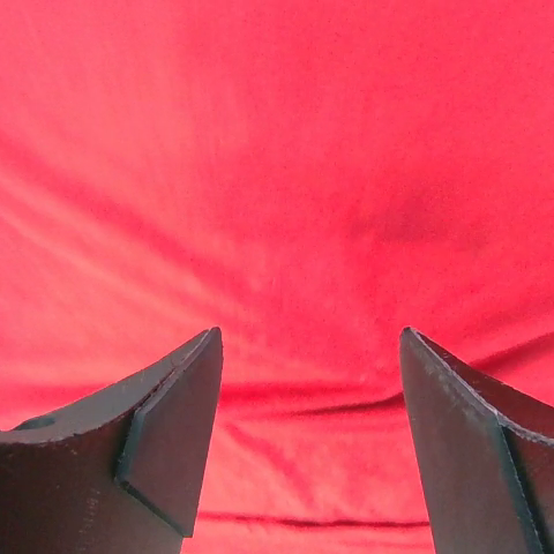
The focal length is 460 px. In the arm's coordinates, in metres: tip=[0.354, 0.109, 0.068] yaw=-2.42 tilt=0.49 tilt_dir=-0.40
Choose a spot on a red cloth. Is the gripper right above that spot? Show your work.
Red cloth: pixel (311, 178)
Going straight down, the gripper lands at: (342, 268)
Error right in the picture ~ -0.014 m
Error up in the picture ~ 0.040 m
Picture right, in the arm's axes = (cos(yaw), sin(yaw)) = (cos(-2.42), sin(-2.42)) = (-0.751, -0.661)
Picture up, in the arm's axes = (-sin(yaw), cos(yaw)) = (0.661, -0.751)
Move = error right * picture right + error up * picture up = -0.014 * (-0.751, -0.661) + 0.040 * (0.661, -0.751) = (0.037, -0.021) m
Goal = tip + move = (0.354, 0.109) + (0.037, -0.021) = (0.391, 0.088) m
Length of the move = sqrt(0.037**2 + (-0.021)**2) = 0.043 m
Lined up (within 0.02 m)? 0.043 >= 0.02, so no
